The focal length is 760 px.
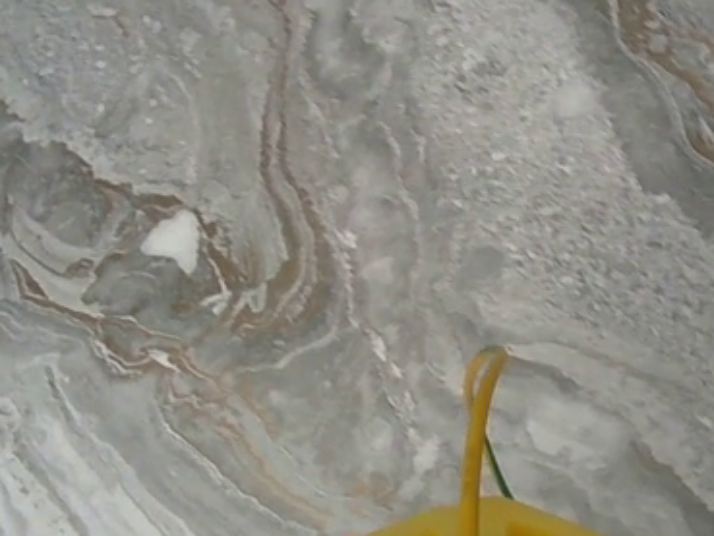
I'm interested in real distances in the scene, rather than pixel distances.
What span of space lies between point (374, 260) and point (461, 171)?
35 millimetres

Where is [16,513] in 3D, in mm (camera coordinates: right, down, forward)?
(-95, 69, 227)

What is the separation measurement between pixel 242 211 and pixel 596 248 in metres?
0.107

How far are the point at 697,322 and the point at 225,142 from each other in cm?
15.3

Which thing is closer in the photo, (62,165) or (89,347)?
(89,347)

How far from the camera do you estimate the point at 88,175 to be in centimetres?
26.3

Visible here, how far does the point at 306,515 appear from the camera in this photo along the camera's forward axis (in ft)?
0.641

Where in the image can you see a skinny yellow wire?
[473, 438]

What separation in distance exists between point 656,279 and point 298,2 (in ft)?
0.497

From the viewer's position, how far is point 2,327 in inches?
9.95

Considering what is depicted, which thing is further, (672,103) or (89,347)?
(89,347)

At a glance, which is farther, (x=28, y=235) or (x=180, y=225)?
(x=28, y=235)

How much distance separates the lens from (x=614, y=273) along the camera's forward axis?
0.612 ft

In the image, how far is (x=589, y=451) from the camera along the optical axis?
0.174 meters

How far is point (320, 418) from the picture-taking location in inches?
7.99

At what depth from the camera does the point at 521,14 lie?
0.224 meters

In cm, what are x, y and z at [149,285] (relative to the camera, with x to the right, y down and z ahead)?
(-6.1, 0.5, 23.8)

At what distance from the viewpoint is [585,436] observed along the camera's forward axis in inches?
6.93
